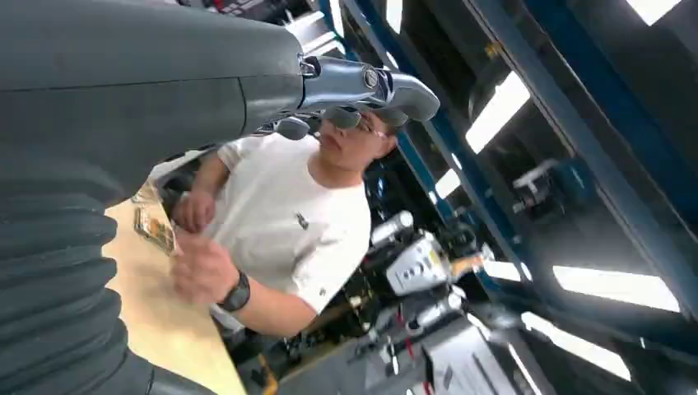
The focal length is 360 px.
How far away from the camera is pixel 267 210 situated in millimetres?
859

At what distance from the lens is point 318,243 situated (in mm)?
835

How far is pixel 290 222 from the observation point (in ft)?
2.772

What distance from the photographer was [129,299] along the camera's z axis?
1.631ft
